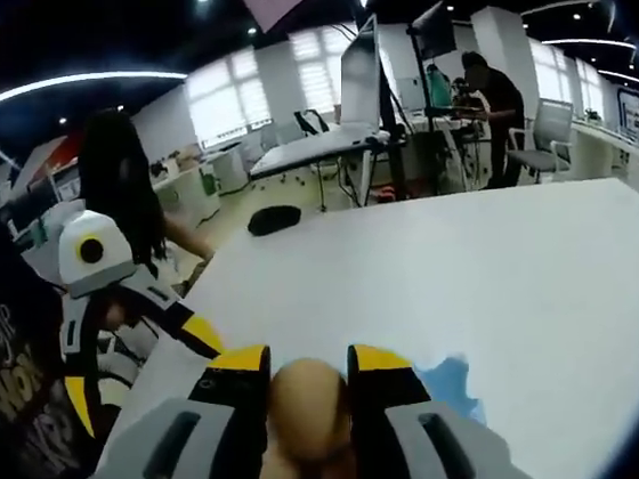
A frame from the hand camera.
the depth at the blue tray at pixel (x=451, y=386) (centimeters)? It's roughly 11 centimeters from the lens.
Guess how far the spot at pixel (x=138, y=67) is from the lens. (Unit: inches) Depth: 89 inches.
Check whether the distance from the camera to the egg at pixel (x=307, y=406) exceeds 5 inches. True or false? false
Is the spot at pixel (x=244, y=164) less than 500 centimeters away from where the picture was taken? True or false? true
